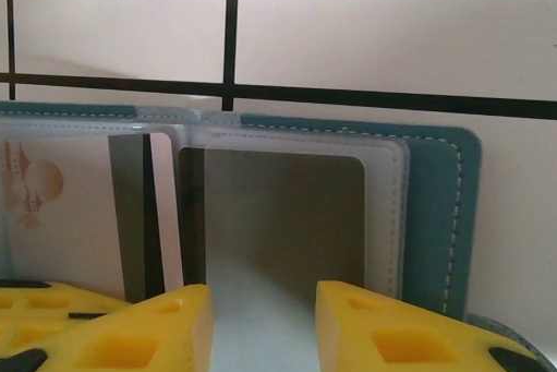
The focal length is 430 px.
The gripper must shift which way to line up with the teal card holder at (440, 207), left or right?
right
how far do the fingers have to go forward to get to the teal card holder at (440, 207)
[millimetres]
15 mm
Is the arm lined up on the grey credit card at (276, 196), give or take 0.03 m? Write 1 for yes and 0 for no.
1
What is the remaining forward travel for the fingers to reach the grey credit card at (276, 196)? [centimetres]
2.6 cm
